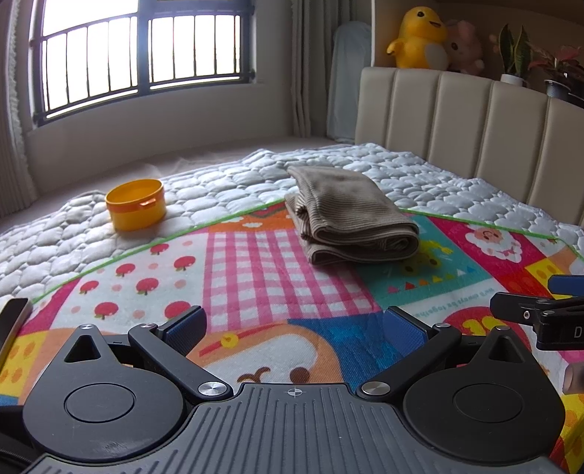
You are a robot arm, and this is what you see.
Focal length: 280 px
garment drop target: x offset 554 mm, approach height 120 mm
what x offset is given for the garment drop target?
The x offset for the garment drop target is 554 mm.
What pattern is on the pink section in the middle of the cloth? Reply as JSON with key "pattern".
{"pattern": "checked"}
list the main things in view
round tub, folded garment, patterned cloth, quilted bedding, headboard, plush toys, potted plants, window, curtains, black gripper
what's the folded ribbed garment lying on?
the colourful patchwork-print cloth
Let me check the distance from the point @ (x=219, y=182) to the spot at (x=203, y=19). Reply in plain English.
Best guess: 133.9 cm.
